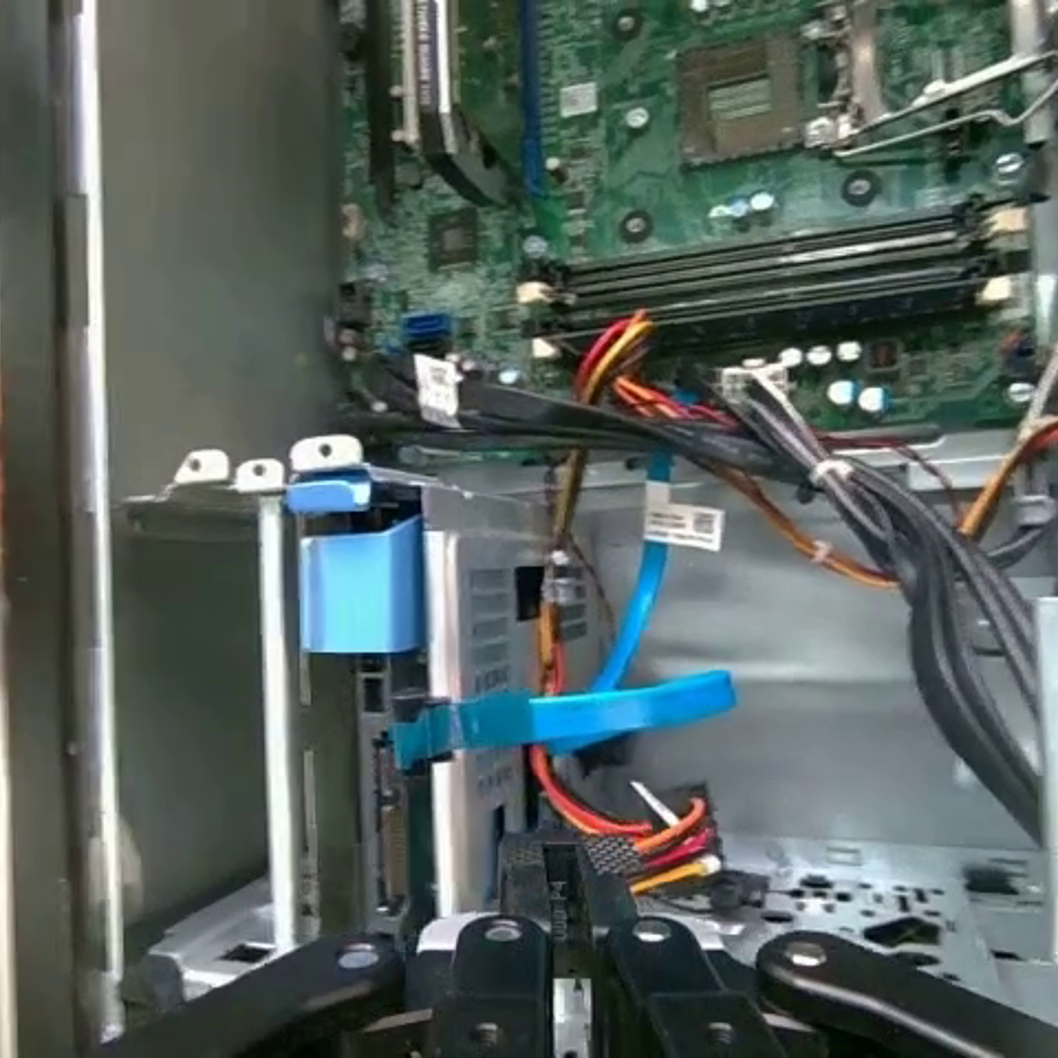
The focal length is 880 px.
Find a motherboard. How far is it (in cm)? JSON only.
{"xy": [787, 177], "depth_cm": 29.5}
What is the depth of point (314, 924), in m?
0.201
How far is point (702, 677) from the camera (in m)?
0.203
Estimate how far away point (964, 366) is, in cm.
27.6
